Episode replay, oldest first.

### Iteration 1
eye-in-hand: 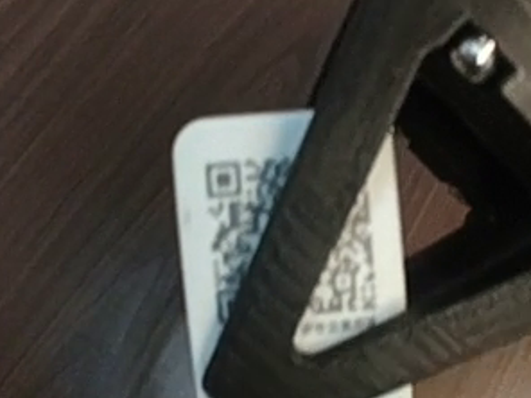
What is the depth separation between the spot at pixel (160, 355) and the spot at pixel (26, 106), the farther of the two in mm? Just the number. 63

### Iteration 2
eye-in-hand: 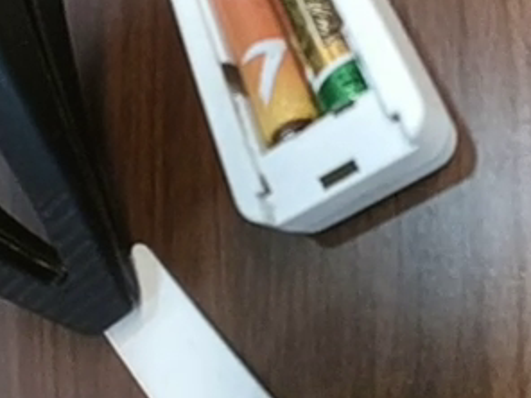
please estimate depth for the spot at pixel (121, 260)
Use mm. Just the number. 122
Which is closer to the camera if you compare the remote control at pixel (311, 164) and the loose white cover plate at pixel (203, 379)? remote control
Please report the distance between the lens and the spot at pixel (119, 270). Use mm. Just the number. 121

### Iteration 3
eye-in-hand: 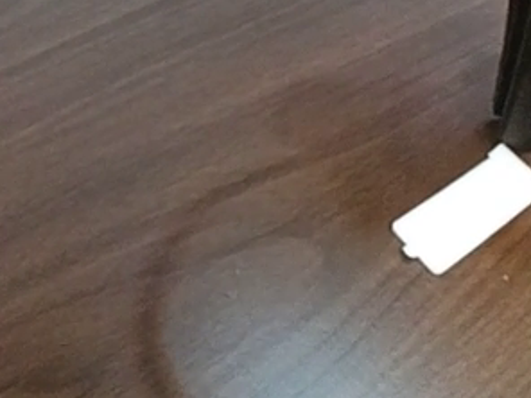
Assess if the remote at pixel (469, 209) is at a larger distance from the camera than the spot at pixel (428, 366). Yes.
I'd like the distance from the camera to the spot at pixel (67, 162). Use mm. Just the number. 214
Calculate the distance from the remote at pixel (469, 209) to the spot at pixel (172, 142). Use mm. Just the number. 110
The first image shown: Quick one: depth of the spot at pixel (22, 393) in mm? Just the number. 247
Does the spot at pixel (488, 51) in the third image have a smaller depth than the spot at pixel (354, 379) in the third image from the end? No.
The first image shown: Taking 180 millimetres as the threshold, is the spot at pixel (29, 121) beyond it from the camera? Yes.
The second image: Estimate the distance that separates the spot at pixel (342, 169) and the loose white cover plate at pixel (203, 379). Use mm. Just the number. 58
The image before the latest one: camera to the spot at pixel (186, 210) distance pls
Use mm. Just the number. 132
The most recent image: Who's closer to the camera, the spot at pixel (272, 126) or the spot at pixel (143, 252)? spot at pixel (143, 252)
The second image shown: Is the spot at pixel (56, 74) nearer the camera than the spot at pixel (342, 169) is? No.
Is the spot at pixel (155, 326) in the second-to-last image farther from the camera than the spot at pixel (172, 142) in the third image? No.
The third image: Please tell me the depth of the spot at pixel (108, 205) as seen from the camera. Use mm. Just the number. 203
